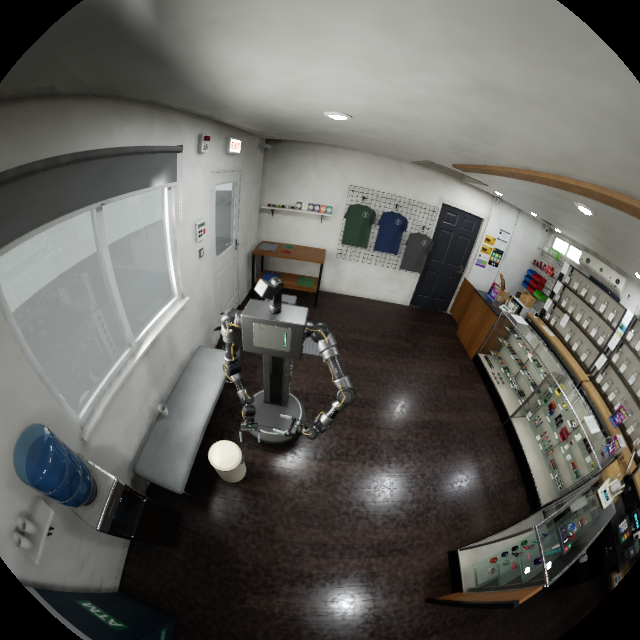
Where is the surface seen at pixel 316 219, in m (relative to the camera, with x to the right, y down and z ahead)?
(-0.056, -1.611, 3.622)

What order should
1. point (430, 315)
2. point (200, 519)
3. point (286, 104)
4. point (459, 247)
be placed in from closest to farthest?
point (286, 104) < point (200, 519) < point (459, 247) < point (430, 315)

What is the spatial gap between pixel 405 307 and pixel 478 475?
10.445 ft

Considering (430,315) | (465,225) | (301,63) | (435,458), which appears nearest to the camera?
(301,63)

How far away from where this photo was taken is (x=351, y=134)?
1914 mm

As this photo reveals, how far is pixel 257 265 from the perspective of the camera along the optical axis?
4.144 m

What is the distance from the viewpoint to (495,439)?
209.6cm

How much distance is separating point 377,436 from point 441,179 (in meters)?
3.762

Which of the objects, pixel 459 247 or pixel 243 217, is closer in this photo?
pixel 243 217

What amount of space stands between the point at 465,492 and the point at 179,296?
10.651 ft

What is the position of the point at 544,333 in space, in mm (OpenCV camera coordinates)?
(3738, 225, 2754)

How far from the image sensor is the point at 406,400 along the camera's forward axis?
2.536 metres

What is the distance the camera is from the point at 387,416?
7.653 feet

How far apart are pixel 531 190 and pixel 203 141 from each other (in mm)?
2915

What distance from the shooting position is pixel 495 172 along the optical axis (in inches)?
53.69

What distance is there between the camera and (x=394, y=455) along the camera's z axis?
6.417 feet

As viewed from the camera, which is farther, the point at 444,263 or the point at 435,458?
the point at 444,263

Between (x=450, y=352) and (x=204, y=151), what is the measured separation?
4043 millimetres

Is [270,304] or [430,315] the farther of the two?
[430,315]

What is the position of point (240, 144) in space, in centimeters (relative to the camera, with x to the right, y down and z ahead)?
(-88.2, -194.7, 206.6)

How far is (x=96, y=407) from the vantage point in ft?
2.933

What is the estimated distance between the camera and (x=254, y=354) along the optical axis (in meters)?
2.805

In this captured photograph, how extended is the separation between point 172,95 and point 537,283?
596.0 cm
